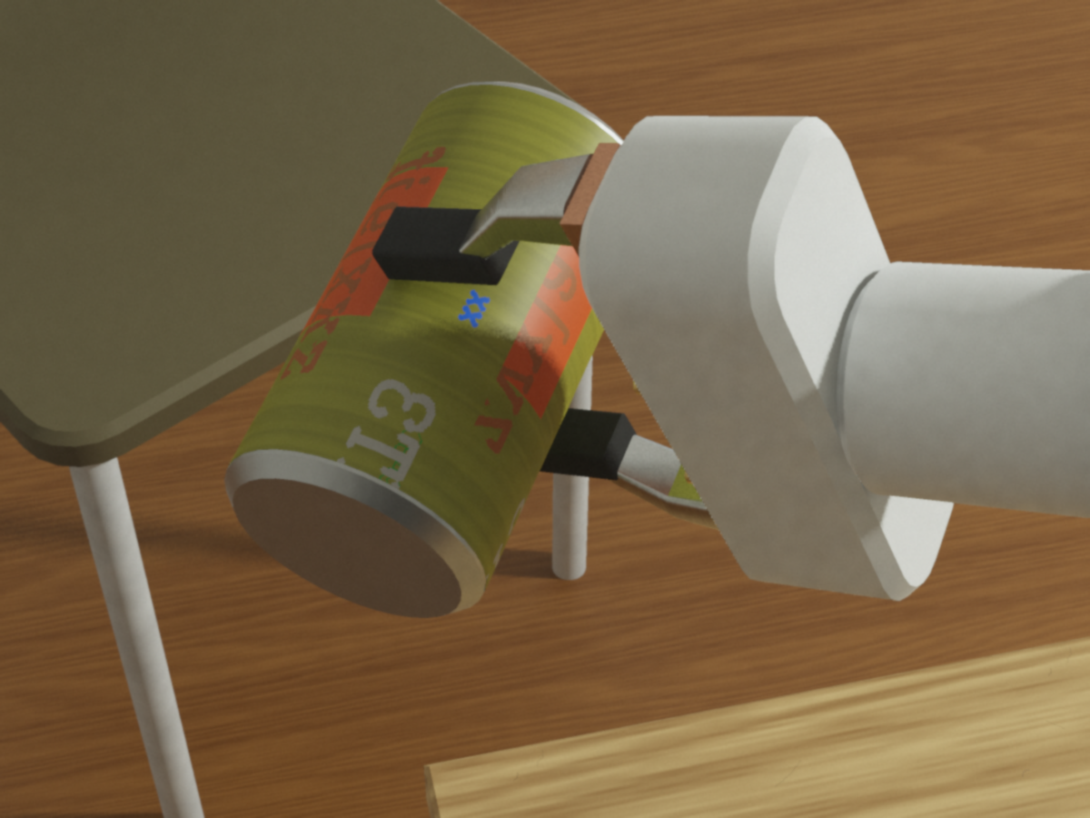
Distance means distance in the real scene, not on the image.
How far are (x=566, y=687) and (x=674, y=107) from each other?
2.402 ft

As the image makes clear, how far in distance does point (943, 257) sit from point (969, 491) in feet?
5.008

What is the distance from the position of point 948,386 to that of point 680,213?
0.209ft

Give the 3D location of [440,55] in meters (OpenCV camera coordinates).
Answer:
(-0.072, -0.244, 1.353)

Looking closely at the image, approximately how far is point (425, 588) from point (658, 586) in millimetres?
1177

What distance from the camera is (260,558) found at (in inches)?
64.51

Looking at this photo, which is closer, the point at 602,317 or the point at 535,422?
the point at 602,317

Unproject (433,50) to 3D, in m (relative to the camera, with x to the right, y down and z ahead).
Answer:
(-0.077, -0.248, 1.357)

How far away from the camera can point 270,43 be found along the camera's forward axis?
1362 millimetres

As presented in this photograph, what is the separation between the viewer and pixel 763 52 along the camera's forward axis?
2102 millimetres

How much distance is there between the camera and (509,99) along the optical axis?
1.574ft

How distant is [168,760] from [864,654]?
561 mm

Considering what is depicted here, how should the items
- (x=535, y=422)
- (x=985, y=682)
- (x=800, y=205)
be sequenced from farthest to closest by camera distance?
(x=985, y=682) → (x=535, y=422) → (x=800, y=205)

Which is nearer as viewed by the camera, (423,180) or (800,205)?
(800,205)

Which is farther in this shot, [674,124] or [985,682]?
[985,682]

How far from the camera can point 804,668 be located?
156.6 cm

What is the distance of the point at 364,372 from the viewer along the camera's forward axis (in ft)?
1.442

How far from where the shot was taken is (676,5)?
215.8 cm

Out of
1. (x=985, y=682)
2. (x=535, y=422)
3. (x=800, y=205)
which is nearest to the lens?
(x=800, y=205)

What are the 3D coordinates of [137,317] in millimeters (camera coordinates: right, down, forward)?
(-246, -55, 1180)

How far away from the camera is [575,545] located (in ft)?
5.222

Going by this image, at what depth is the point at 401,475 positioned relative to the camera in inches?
16.87

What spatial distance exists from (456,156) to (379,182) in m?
0.801
